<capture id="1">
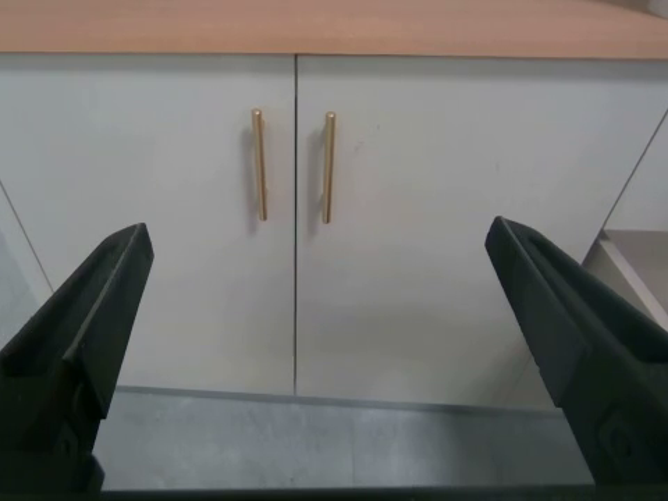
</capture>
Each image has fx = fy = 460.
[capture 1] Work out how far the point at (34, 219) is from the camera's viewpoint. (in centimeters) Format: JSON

{"estimate_cm": 58.6}

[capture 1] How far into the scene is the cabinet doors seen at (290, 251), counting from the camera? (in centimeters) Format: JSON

{"estimate_cm": 62.5}

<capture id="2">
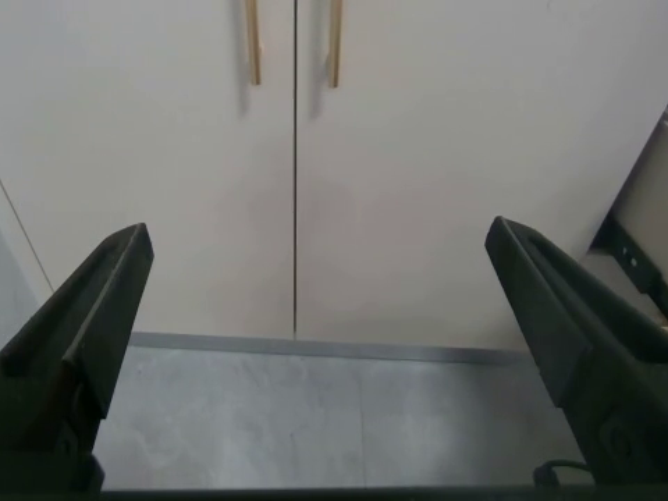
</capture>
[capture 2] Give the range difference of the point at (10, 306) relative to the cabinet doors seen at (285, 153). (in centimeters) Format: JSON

{"estimate_cm": 8.5}

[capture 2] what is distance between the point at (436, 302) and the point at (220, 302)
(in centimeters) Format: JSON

{"estimate_cm": 33.2}

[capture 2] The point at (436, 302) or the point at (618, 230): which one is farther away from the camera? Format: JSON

{"estimate": "point at (436, 302)"}

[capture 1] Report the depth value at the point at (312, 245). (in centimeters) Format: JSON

{"estimate_cm": 61.8}

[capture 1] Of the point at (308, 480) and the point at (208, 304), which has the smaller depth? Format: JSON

{"estimate": "point at (208, 304)"}

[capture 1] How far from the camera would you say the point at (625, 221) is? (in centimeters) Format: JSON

{"estimate_cm": 59.8}

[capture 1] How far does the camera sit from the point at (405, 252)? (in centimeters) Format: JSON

{"estimate_cm": 62.9}

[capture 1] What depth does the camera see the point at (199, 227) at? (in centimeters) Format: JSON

{"estimate_cm": 59.6}

